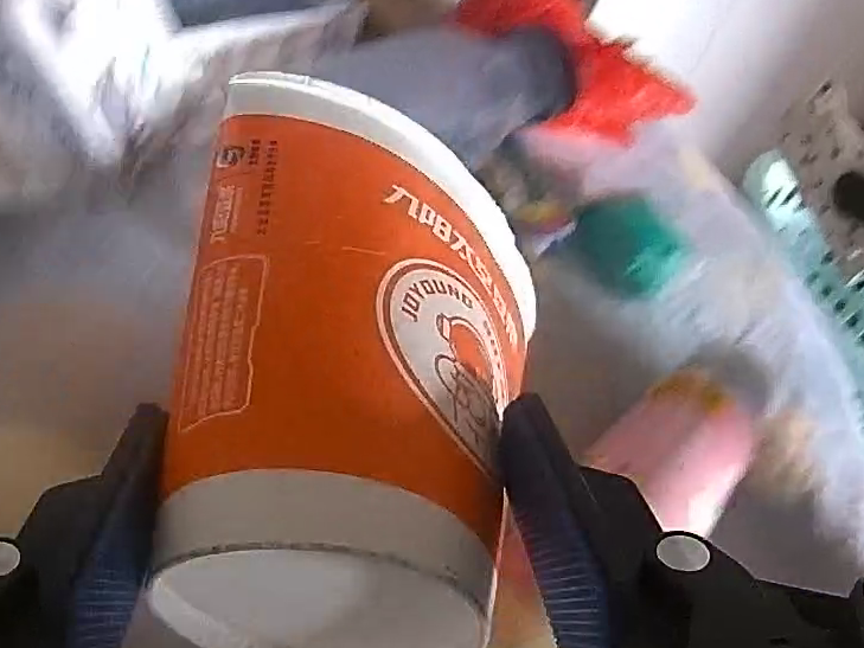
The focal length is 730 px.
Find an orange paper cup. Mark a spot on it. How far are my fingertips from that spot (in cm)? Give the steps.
Where the fingertips would meet: pixel (341, 423), depth ~ 13.1 cm
Orange paper cup: pixel (358, 319), depth ~ 10.4 cm
Forward = object depth - fingertip depth = 10.4 - 13.1 = -2.7 cm
Right of the fingertips ~ 0.3 cm
Down from the fingertips ~ -2.2 cm
Distance = sqrt(forward**2 + right**2 + down**2) = sqrt((-2.7)**2 + 0.3**2 + (-2.2)**2) = 3.5 cm
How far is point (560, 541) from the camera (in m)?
0.085
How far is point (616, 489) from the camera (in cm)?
8.8
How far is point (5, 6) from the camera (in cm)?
15.6
